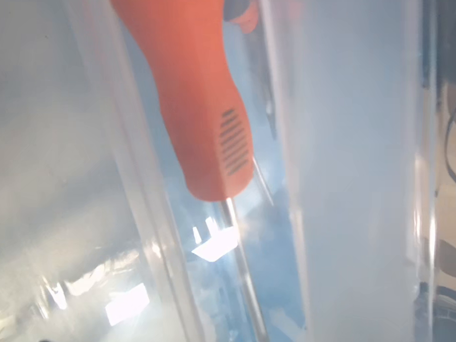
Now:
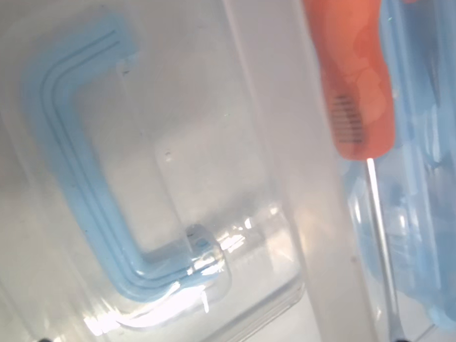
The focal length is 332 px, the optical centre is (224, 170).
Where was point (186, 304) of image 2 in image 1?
out of view
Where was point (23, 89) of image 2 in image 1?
out of view
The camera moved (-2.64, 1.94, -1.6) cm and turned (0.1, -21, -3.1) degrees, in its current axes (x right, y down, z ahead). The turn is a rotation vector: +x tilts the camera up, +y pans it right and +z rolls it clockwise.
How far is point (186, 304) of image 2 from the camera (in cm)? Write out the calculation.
Same point in image 1: out of view, so can't triangulate
Depth ~ 19.0 cm
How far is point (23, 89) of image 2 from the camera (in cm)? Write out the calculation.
Same point in image 1: out of view, so can't triangulate
Depth ~ 14.3 cm
